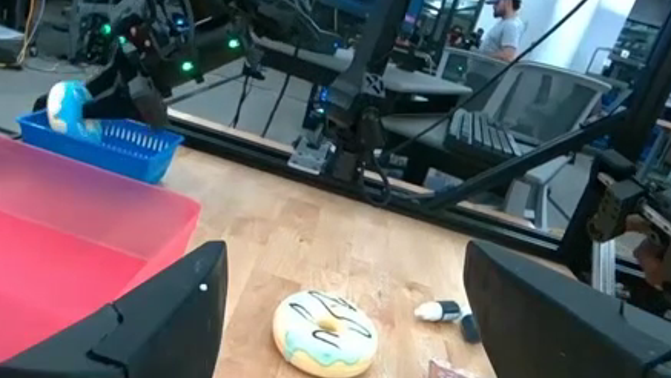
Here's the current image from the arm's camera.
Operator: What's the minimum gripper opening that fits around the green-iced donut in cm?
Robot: 8.2
